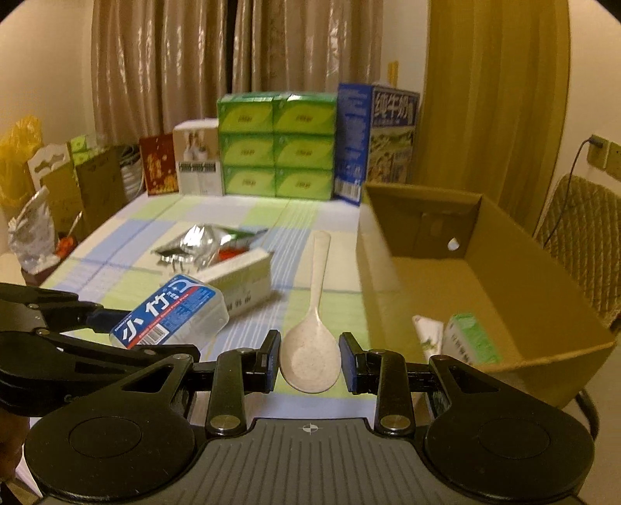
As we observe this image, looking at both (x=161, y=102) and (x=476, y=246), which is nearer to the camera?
(x=476, y=246)

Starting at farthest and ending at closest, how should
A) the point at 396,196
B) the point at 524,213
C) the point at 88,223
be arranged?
the point at 88,223 → the point at 524,213 → the point at 396,196

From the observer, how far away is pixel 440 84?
59.1 centimetres

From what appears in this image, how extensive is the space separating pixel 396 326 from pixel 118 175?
1.59 m

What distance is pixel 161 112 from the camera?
4.556 ft

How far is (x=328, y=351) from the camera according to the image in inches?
5.59

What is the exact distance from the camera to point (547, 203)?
0.71 meters

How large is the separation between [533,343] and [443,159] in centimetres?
59.4

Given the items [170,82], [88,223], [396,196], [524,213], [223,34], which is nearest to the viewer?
[396,196]

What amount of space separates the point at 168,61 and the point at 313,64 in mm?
838

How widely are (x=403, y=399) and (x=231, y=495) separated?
0.156 ft

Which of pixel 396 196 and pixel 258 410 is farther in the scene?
pixel 396 196

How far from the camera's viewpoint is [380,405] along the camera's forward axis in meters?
0.06

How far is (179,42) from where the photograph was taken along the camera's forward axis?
3.759 feet

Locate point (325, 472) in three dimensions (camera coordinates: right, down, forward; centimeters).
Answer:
(0.3, 3.7, 4.4)

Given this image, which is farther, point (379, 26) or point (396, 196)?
point (379, 26)

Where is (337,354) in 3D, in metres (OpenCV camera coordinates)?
(0.014, 0.042, 0.140)

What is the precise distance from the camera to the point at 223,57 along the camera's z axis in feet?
3.95

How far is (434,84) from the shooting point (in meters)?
0.59

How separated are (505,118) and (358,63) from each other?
3.165ft

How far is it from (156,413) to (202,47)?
68.98 inches

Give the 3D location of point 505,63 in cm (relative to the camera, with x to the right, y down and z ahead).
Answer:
(54.6, -57.1, 51.2)

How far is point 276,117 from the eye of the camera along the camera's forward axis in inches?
22.41
